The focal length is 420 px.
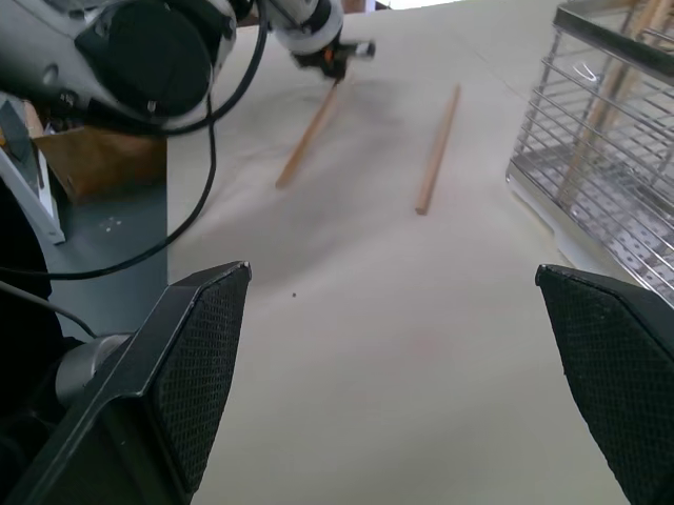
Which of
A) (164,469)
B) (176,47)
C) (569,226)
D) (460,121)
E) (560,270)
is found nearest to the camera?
(164,469)

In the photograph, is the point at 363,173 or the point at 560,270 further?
the point at 363,173

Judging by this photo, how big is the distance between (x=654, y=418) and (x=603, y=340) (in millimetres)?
15

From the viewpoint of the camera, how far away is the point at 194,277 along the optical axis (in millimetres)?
87

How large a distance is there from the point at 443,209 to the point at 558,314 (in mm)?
256

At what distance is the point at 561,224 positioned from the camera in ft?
0.994

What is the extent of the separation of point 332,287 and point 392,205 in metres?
0.098

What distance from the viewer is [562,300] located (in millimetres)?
90

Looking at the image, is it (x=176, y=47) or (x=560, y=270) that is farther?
(x=176, y=47)

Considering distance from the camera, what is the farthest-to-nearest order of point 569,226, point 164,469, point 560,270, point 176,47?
point 569,226 > point 176,47 > point 560,270 > point 164,469

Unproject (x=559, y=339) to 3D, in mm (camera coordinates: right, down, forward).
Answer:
(51, 19, 92)

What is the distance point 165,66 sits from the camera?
0.704ft

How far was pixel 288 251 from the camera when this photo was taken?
31.2cm

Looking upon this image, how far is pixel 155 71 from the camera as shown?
0.214 m

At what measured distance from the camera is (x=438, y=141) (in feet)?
1.326

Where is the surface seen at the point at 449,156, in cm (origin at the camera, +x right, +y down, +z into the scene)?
(11.1, -9.1, 38.9)

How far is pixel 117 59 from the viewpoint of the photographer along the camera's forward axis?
0.671ft

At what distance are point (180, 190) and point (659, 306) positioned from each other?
1.163 ft

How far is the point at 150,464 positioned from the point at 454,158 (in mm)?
375

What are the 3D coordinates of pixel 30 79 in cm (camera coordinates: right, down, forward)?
(-15.4, -8.9, 20.9)

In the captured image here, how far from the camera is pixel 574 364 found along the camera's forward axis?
0.279 ft

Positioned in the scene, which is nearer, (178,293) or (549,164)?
(178,293)

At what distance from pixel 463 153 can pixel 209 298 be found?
0.363 m
